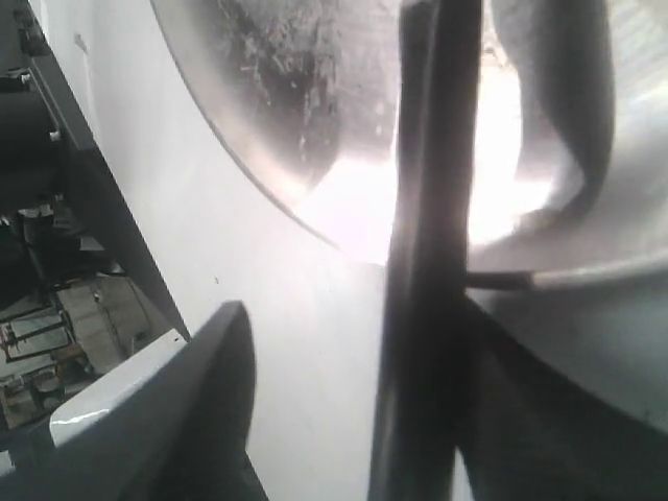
distance camera to the surface at (555, 468) (m): 0.060
distance camera to the surface at (555, 106) (m): 0.089
distance camera to the surface at (209, 348) (m): 0.097
distance camera to the surface at (153, 149) (m): 0.270
distance camera to the surface at (533, 40) (m): 0.090
distance camera to the surface at (600, 251) (m): 0.086
the surface at (587, 332) z distance from camera (m): 0.099
